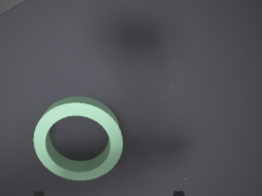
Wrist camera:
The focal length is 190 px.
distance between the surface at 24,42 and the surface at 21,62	0.9 inches
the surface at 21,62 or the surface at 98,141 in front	the surface at 21,62
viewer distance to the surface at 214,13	8.2 inches
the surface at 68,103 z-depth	7.3 inches
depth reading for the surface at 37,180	9.2 inches
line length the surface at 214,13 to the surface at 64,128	9.3 inches
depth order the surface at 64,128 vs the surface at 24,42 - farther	the surface at 64,128
